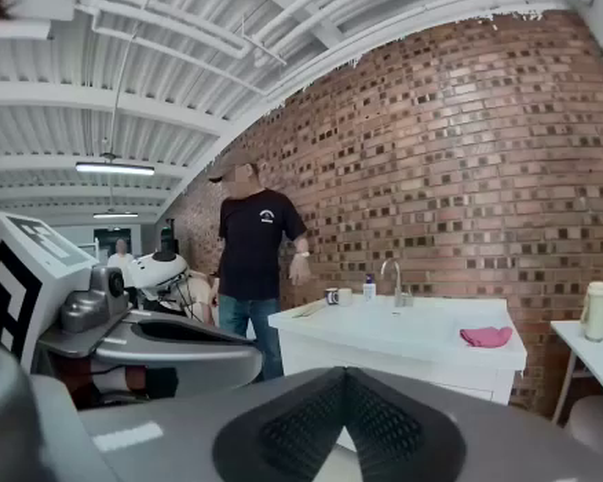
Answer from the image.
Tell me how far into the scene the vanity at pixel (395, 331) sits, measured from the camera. 667 mm, roughly.
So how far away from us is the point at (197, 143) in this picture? About 2885 mm.
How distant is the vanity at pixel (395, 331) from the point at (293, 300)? Approximately 1014 mm.
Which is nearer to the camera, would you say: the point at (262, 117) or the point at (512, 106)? That's the point at (512, 106).
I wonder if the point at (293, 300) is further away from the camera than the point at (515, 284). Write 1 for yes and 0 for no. 1
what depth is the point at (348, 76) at It's about 1248 mm away.
